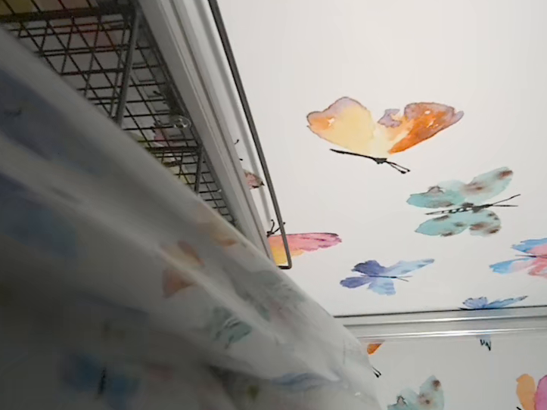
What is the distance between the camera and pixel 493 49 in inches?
14.05

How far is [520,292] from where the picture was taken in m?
0.781

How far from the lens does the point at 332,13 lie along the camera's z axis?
0.332 m

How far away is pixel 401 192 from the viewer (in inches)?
20.76

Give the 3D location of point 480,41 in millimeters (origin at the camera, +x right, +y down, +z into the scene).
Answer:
(144, -107, 352)

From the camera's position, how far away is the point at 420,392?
0.875 m

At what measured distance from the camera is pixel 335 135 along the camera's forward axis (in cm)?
44.5

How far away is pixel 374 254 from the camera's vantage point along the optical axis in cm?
66.4

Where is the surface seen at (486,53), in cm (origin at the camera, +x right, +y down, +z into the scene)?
(15.3, -10.2, 36.1)

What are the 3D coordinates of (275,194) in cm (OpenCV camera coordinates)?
(0.2, -1.0, 52.9)

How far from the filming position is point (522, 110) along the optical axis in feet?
1.363

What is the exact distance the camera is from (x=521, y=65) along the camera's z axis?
14.58 inches
